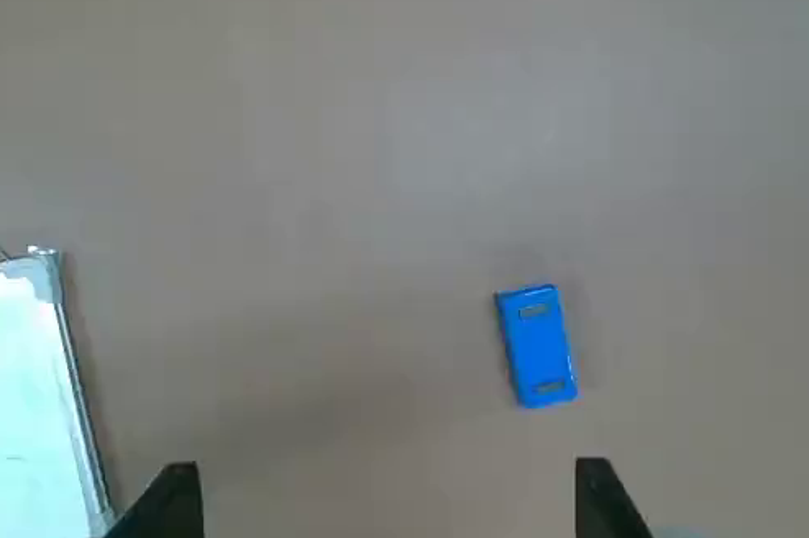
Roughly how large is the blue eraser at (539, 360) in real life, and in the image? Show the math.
Physical size: about 11.0 cm
Endpoints: (526, 289), (547, 403)
Size in pixels = sqrt((547 - 526)^2 + (403 - 289)^2) = 116 px
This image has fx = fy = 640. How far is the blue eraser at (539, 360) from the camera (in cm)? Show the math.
Distance = focal length * physical size / size in pixels = 640 * 11.0 / 116 = 60.7 cm
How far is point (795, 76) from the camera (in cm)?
60.2
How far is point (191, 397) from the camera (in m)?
0.606
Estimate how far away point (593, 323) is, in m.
0.610
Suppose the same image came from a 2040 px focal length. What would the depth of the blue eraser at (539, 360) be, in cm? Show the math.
Distance = focal length * physical size / size in pixels = 2040 * 11.0 / 116 = 193.4 cm
